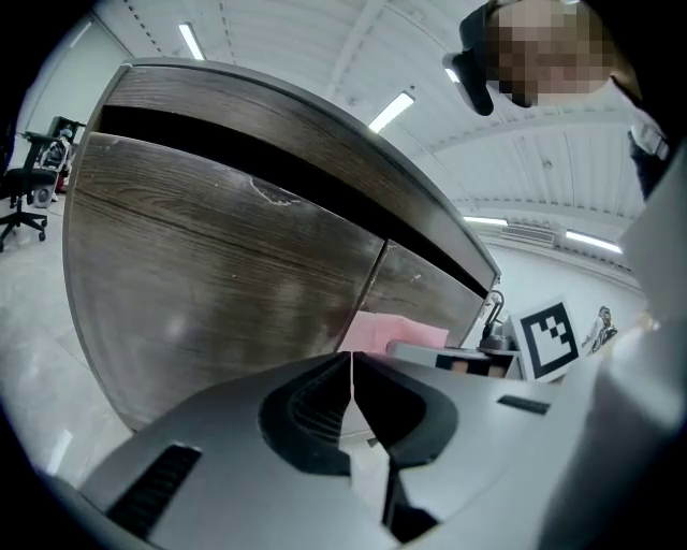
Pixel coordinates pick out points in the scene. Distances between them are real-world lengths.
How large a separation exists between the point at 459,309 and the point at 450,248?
16.5cm

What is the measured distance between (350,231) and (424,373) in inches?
5.35

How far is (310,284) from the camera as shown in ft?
0.534

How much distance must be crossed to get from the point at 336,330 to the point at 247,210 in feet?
0.529

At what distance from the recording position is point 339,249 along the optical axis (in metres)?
0.163

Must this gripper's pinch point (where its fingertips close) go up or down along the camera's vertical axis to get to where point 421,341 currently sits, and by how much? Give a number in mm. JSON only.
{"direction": "down", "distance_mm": 26}

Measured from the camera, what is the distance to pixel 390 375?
0.230ft

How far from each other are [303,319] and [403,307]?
14.2 centimetres

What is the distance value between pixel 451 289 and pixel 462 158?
129.86 inches

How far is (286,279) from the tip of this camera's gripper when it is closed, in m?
0.092

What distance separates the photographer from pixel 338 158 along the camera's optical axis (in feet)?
0.427

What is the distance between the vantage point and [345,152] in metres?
0.130

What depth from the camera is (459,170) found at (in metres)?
2.422

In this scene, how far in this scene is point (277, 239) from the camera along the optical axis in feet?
0.450

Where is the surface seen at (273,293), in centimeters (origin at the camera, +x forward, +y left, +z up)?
(15.0, 7.3, -2.0)

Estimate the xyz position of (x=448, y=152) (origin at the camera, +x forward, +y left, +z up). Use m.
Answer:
(2.024, -1.654, 2.000)

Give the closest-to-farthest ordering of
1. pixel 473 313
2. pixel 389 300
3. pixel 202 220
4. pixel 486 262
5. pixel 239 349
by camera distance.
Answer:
pixel 202 220 → pixel 239 349 → pixel 389 300 → pixel 486 262 → pixel 473 313

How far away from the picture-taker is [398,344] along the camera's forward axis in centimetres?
17.1

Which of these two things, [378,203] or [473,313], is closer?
[378,203]

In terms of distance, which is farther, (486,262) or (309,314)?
(486,262)

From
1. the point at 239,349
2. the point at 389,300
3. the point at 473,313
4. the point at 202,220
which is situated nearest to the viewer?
the point at 202,220

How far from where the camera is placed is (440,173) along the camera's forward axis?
283.4 centimetres

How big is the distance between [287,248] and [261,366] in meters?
0.149

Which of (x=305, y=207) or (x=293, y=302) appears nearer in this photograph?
(x=305, y=207)

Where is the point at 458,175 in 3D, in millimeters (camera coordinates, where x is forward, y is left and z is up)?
(2577, -2243, 1976)

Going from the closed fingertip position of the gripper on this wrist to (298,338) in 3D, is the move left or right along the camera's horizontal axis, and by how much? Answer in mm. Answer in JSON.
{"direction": "left", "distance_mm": 64}

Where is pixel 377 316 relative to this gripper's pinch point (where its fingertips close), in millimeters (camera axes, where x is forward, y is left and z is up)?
(74, -27, 4)
